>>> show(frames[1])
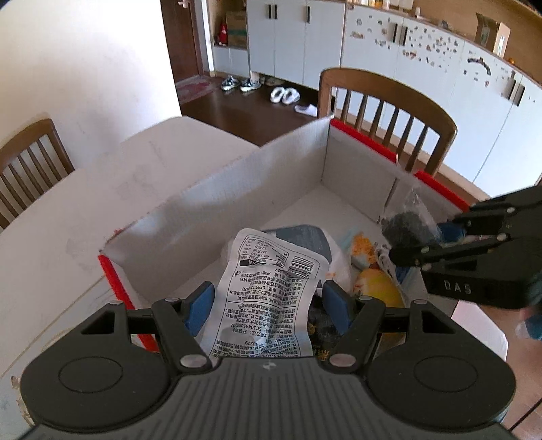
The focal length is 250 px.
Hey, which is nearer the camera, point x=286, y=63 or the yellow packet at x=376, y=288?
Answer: The yellow packet at x=376, y=288
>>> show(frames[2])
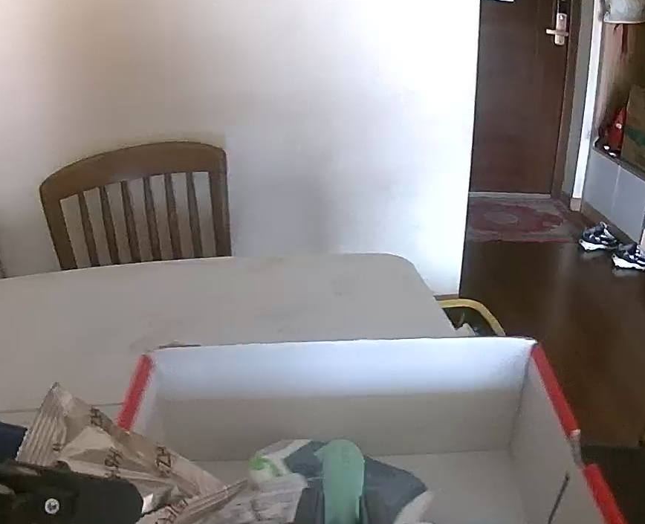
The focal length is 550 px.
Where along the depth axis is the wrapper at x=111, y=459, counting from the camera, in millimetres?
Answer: Around 189 mm
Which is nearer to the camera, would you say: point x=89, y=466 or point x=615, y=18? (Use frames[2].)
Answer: Point x=89, y=466
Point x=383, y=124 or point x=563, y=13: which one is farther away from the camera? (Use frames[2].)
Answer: Point x=563, y=13
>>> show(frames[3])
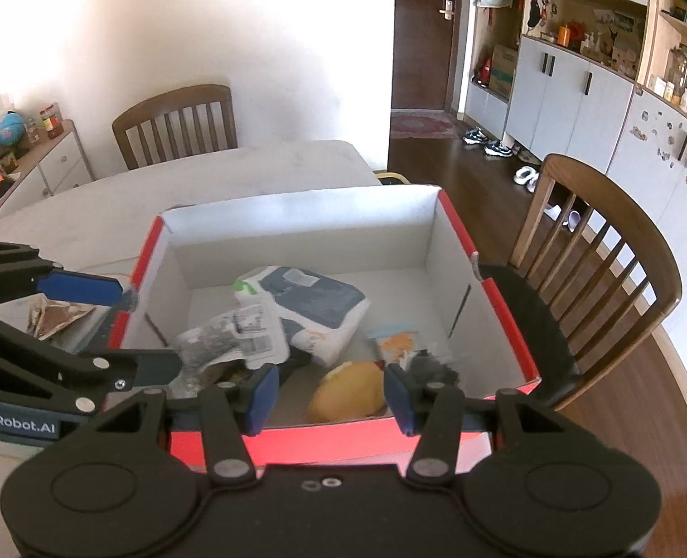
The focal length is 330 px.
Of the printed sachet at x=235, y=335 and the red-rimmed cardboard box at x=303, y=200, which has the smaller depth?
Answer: The printed sachet
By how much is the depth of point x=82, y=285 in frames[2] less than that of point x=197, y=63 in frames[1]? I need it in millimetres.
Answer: 1789 mm
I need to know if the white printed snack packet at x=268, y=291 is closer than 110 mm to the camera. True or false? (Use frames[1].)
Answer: False
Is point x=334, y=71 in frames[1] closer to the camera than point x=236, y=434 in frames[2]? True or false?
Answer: False
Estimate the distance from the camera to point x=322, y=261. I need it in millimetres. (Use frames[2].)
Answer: Around 727 mm
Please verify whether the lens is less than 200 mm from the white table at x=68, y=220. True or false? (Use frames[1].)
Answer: False
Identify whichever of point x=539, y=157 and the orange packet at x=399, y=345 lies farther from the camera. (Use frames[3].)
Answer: Point x=539, y=157
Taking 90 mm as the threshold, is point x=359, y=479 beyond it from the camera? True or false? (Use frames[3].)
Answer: False
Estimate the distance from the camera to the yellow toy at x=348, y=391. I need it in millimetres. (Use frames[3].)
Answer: Around 239 mm
